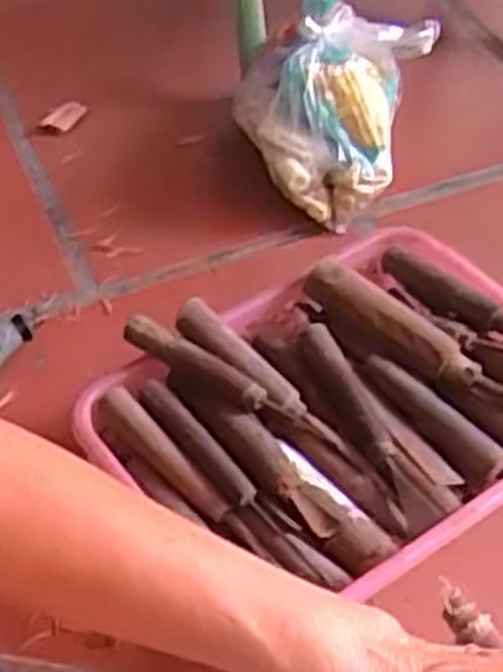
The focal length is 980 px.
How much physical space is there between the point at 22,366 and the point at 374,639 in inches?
18.62

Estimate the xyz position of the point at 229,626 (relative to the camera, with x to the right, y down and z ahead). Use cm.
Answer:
(-0.8, 11.0, 36.8)

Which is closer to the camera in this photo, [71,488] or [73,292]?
[71,488]

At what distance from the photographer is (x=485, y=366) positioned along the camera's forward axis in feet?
2.300

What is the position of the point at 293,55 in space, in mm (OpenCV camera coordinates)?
(37, -246, 875)

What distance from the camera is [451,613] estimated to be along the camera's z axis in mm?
433

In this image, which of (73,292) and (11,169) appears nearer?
(73,292)

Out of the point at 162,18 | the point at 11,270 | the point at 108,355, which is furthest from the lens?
the point at 162,18

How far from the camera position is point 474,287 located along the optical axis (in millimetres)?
737

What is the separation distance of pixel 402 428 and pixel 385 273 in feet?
0.525

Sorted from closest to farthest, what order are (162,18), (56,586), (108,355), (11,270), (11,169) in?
(56,586), (108,355), (11,270), (11,169), (162,18)

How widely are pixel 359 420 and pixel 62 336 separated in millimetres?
273

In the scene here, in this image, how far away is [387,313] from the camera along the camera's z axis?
2.338 feet

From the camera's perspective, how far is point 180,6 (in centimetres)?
127.5

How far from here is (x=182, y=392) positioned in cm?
67.7

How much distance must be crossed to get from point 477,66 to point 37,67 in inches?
19.57

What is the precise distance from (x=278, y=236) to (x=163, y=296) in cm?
13.1

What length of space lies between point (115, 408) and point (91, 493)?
10.88 inches

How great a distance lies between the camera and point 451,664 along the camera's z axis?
379mm

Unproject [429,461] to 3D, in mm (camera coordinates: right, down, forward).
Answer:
(118, 84, 654)

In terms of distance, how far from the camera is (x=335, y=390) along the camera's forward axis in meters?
0.698

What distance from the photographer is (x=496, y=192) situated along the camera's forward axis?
3.069 feet

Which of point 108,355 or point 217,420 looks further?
point 108,355
